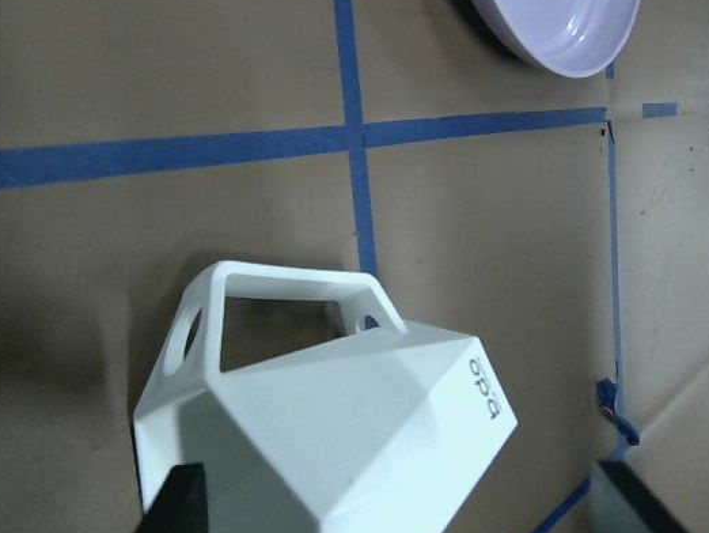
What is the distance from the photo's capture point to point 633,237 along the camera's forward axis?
0.45m

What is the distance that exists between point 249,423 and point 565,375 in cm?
28.3

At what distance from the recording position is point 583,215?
39.0cm

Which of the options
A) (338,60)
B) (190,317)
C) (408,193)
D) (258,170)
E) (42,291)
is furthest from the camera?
(408,193)

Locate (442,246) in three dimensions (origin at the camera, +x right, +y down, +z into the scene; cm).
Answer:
(4.1, -0.9, 29.1)

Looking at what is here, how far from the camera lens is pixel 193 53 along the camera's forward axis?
19.4 cm

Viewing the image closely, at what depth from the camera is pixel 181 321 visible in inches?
7.43

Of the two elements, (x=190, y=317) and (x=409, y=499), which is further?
(x=190, y=317)

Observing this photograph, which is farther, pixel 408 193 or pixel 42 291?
pixel 408 193

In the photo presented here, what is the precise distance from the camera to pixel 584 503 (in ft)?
1.37

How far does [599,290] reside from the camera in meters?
0.41

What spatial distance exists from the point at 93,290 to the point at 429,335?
0.11 metres

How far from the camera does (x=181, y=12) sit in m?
0.19

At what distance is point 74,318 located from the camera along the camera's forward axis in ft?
0.57

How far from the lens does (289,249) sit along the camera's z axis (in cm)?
22.7

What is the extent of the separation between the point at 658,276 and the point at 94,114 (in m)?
0.45

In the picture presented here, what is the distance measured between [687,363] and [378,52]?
44.8 centimetres

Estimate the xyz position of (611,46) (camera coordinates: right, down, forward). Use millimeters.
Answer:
(145, -124, 349)

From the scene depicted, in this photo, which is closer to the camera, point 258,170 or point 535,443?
point 258,170

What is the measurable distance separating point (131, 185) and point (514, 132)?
213 mm

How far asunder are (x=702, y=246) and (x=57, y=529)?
561mm

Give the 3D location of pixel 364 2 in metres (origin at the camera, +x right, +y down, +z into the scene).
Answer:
(0.004, -0.104, 0.244)

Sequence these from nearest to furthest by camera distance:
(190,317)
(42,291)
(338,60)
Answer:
(42,291) → (190,317) → (338,60)
